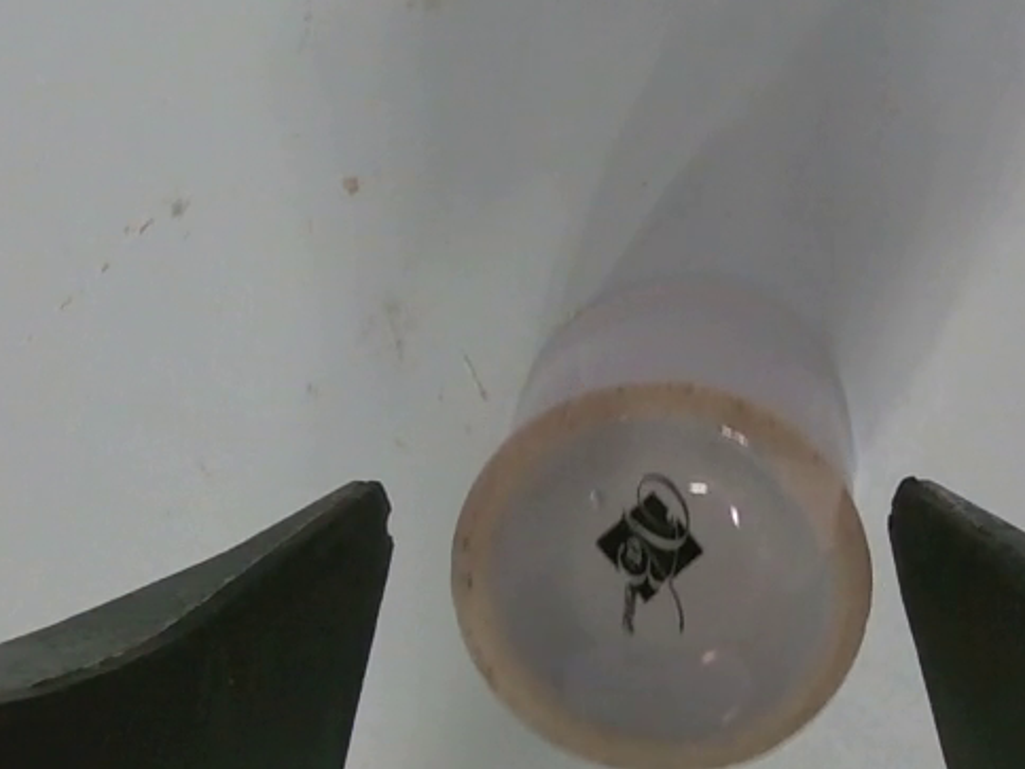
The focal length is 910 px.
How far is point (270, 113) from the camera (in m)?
0.229
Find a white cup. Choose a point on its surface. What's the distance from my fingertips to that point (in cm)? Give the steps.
Where the fingertips would meet: at (639, 496), depth ≈ 14.9 cm
White cup: at (663, 562), depth ≈ 15.1 cm
Ahead = object depth - fingertip depth = 15.1 - 14.9 = 0.2 cm
Right of the fingertips ≈ 0.4 cm
Down from the fingertips ≈ 1.1 cm
Distance = √(ahead² + right² + down²) = √(0.2² + 0.4² + 1.1²) = 1.2 cm
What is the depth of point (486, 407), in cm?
23.8
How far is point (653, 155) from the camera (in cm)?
22.5
